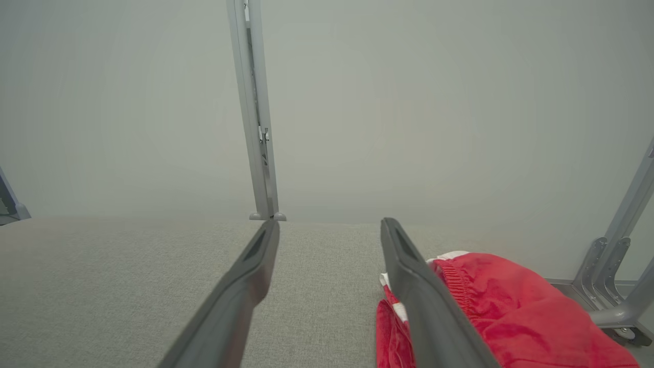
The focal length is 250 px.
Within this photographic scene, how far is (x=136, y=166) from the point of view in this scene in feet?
2.646

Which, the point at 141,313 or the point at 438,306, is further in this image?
the point at 141,313

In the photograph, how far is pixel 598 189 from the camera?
691 mm

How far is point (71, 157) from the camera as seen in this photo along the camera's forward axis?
816mm

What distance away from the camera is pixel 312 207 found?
804 mm

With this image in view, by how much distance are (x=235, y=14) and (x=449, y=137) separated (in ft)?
2.153

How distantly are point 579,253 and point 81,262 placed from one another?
1.248 metres

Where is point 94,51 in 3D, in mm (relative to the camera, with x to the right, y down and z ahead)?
(-677, -442, 703)

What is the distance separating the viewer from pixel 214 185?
80.6 cm

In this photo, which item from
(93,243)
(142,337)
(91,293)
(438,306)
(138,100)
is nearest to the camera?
(438,306)

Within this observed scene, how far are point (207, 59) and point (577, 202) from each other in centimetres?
113.0

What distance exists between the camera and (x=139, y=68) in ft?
2.330

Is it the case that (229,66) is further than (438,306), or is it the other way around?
(229,66)

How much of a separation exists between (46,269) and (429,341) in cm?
58.4

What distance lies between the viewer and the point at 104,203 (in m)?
0.863

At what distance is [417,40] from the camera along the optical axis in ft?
2.060

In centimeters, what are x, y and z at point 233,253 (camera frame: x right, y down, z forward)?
(-15.3, 8.2, 41.0)

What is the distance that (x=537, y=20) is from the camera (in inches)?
22.82

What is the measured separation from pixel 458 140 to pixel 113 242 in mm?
825

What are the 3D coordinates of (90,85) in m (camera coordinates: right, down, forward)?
(-0.715, -0.355, 0.735)

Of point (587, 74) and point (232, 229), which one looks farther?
point (587, 74)

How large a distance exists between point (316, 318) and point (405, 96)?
2.007 ft

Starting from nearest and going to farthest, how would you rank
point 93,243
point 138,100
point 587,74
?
point 93,243, point 587,74, point 138,100
